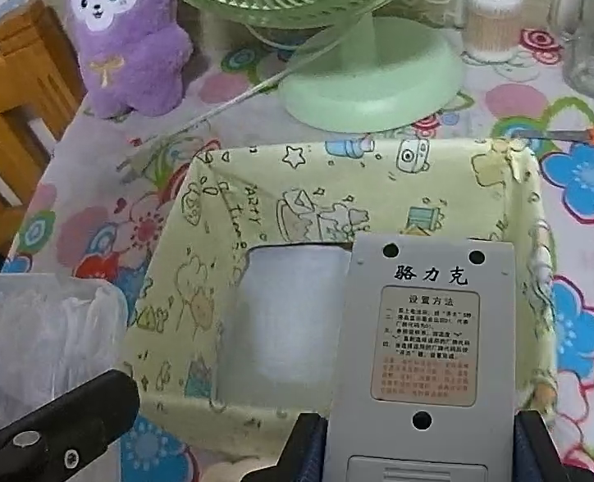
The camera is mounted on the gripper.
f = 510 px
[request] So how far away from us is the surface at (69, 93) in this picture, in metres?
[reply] roughly 0.580 metres
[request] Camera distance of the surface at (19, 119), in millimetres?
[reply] roughly 657 millimetres
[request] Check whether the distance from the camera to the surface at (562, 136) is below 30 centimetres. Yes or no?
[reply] no
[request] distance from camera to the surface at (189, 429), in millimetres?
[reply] roughly 237 millimetres
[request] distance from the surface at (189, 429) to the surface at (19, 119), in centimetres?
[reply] roughly 62.1 centimetres
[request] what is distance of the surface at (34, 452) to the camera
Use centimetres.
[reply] roughly 9.5 centimetres
